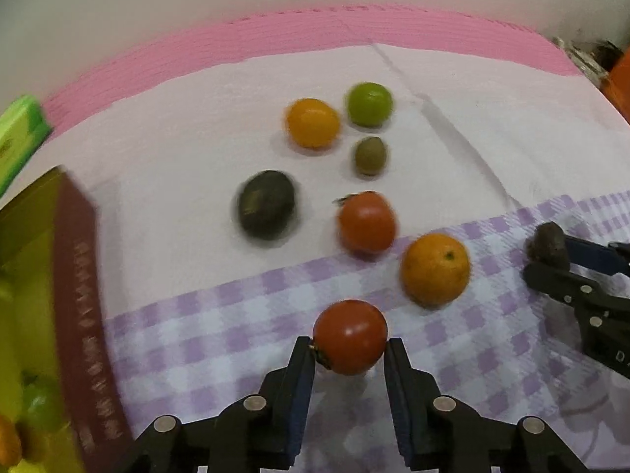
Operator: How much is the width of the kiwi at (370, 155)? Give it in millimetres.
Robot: approx. 23 millimetres
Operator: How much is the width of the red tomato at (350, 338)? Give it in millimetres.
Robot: approx. 30 millimetres
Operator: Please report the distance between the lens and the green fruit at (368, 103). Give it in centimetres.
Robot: approx. 19.0 centimetres
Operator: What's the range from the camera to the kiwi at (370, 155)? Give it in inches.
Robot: approx. 6.9 inches
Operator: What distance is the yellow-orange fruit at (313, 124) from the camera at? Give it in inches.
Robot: approx. 7.0 inches
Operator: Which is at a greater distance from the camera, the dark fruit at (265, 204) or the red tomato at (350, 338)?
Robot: the dark fruit
